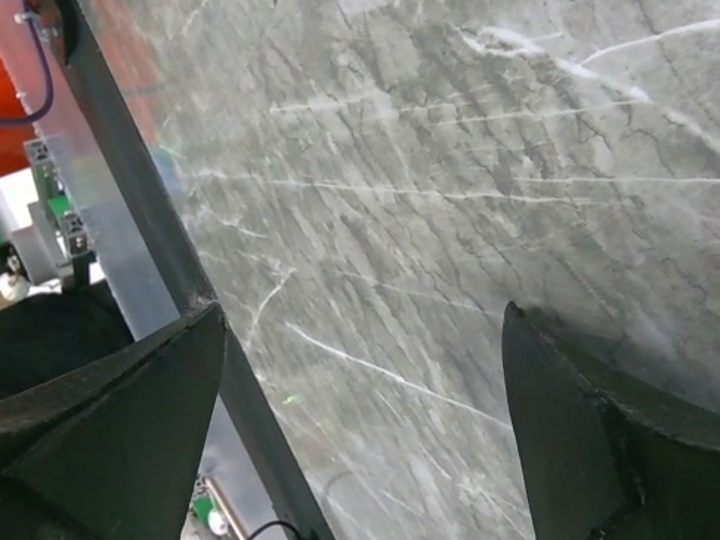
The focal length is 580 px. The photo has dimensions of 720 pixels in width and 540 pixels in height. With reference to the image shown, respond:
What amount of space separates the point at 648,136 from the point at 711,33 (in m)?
0.02

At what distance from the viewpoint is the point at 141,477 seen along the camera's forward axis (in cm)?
10.2

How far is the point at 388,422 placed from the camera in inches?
9.71

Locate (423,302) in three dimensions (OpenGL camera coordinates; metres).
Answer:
(0.020, -0.010, -0.187)

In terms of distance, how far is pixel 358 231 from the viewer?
0.666 ft

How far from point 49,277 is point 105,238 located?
44.4 cm

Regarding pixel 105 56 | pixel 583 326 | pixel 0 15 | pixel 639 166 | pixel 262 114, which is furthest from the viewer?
pixel 0 15

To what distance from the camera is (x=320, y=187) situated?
213 mm

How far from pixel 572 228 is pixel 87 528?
0.343 feet

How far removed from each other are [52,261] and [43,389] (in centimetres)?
108.0

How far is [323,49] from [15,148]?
1296mm

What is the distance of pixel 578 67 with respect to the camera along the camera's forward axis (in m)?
0.11

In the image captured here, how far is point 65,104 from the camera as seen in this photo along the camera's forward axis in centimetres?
56.3

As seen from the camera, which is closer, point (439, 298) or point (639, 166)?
point (639, 166)

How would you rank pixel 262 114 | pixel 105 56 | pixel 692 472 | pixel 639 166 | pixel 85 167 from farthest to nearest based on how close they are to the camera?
1. pixel 85 167
2. pixel 105 56
3. pixel 262 114
4. pixel 639 166
5. pixel 692 472

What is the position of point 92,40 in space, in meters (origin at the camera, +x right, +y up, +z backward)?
(-0.186, 0.160, -0.403)

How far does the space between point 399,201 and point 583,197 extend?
6.6cm

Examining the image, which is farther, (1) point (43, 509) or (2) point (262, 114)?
(2) point (262, 114)

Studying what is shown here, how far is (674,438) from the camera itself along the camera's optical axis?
67mm

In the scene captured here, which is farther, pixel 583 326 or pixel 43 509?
pixel 583 326

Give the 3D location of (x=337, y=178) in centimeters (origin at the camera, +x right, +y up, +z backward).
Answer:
(-0.8, 3.2, -20.0)

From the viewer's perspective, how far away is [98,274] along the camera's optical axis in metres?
1.12

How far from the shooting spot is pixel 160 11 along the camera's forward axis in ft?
0.91
